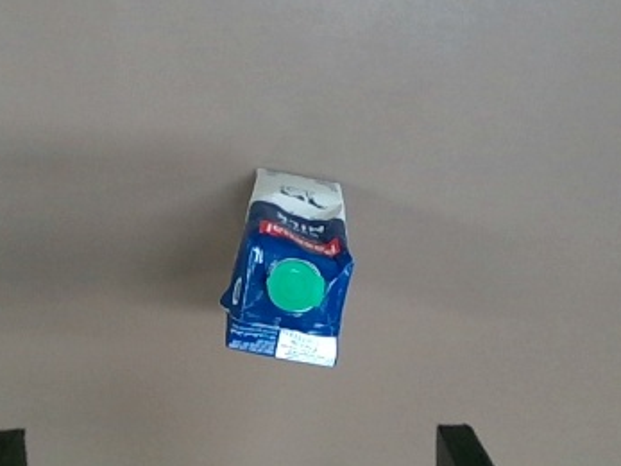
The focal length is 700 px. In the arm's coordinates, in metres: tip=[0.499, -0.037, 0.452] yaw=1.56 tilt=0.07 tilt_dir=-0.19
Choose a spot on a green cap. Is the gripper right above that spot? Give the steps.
Green cap: at (296, 285)
Going straight down, the gripper lands at: (267, 158)
Offset right in the image: about 0.021 m
Offset up in the image: about -0.048 m
Image right, in the arm's axes = (cos(yaw), sin(yaw)) = (cos(1.56), sin(1.56)) = (0.011, 1.000)
Image up, in the arm's axes = (-sin(yaw), cos(yaw)) = (-1.000, 0.011)
Move = offset right * image right + offset up * image up = 0.021 * (0.011, 1.000) + (-0.048) * (-1.000, 0.011) = (0.048, 0.020) m
Target = tip + move = (0.499, -0.037) + (0.048, 0.020) = (0.547, -0.017) m
Distance to move = sqrt(0.048^2 + 0.020^2) = 0.052 m
Lined up (within 0.02 m)? 0.052 >= 0.02, so no
